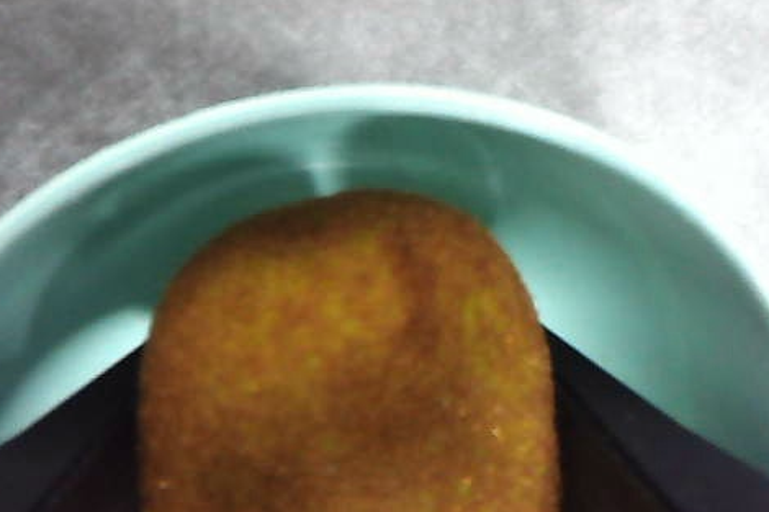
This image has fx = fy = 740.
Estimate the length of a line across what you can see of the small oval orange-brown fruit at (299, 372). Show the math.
Real size ≈ 4.9 cm
Opposite edges: (143, 372), (548, 372)
Size in the image = 548 - 143 = 405 px
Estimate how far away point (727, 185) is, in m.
0.148
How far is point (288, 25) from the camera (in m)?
0.133
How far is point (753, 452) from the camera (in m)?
0.093
